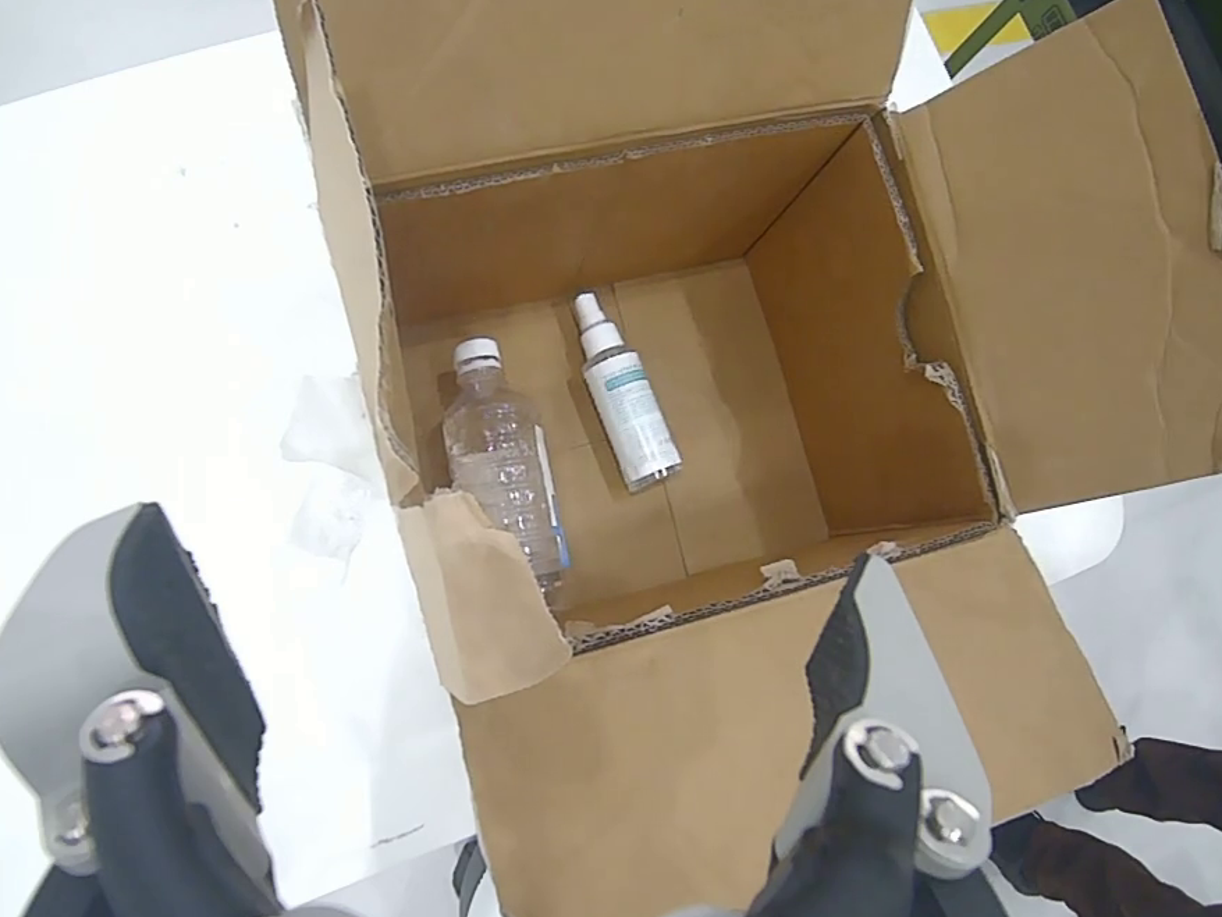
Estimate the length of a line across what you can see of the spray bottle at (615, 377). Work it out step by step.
Physical size ≈ 14.3 cm
Edge pixels: (581, 294), (658, 482)
Apparent size = √((658 − 581)² + (482 − 294)²) = 203 px
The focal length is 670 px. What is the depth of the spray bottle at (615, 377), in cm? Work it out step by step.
Depth = focal length × physical size ÷ apparent size = 670 × 14.3 ÷ 203 = 47.2 cm
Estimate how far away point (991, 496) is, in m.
0.342
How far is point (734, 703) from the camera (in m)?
0.294
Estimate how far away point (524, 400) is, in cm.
43.0
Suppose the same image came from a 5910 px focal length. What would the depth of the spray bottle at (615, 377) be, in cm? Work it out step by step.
Depth = focal length × physical size ÷ apparent size = 5910 × 14.3 ÷ 203 = 416.3 cm
